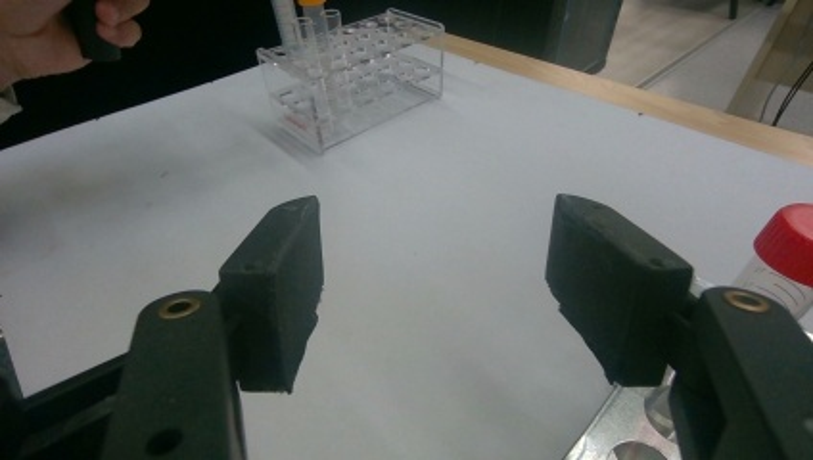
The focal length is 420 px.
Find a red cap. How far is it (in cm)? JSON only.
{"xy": [783, 244], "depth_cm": 9.9}
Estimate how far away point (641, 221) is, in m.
0.293
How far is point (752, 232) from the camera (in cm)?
28.1
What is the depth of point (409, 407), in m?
0.203
